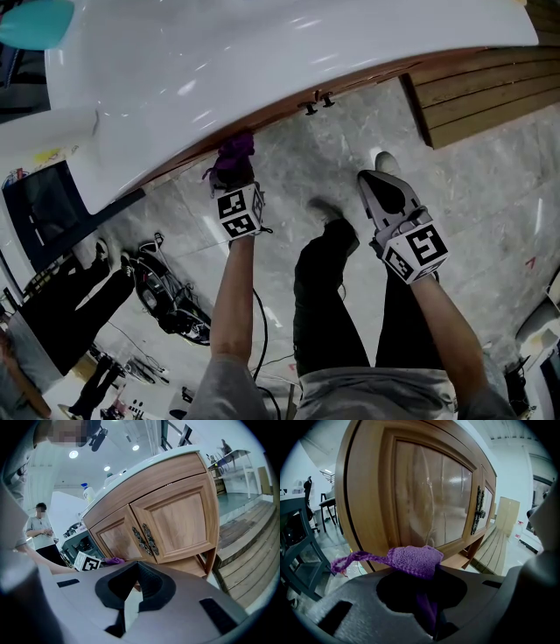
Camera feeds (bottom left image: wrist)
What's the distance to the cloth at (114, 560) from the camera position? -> About 30.9 centimeters from the camera.
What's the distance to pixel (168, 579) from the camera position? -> About 5.5 centimeters from the camera.
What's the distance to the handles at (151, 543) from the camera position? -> About 24.0 centimeters from the camera.
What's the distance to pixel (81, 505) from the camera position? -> About 308.6 centimeters from the camera.
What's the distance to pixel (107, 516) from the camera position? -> About 25.4 centimeters from the camera.
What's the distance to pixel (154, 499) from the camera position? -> About 18.6 centimeters from the camera.
